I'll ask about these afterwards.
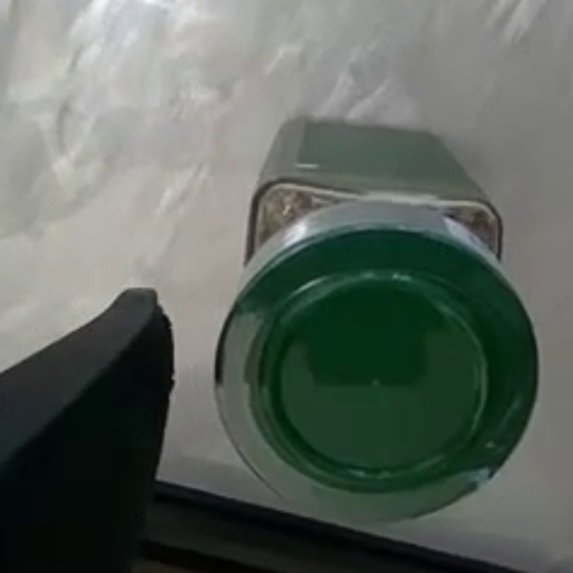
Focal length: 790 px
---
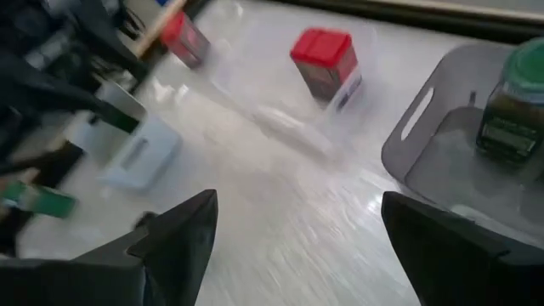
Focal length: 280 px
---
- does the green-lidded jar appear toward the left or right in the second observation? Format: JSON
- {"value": "right"}
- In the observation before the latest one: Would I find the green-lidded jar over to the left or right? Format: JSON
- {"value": "right"}
